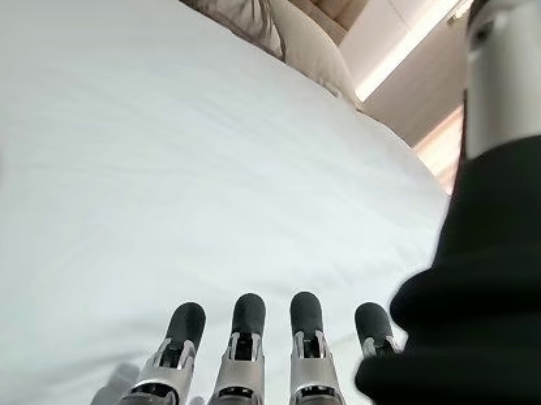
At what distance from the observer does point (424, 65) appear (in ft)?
8.687

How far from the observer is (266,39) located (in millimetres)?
1277

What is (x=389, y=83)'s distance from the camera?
278.5 centimetres

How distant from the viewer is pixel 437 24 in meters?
2.568

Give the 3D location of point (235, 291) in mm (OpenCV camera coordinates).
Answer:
(-26, 68, 303)

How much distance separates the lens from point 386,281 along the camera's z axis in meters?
0.453

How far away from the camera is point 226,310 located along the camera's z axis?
0.930ft

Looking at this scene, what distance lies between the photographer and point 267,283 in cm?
33.1

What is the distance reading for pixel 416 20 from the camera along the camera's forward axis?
2.563m

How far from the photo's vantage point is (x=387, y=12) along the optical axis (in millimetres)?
2400
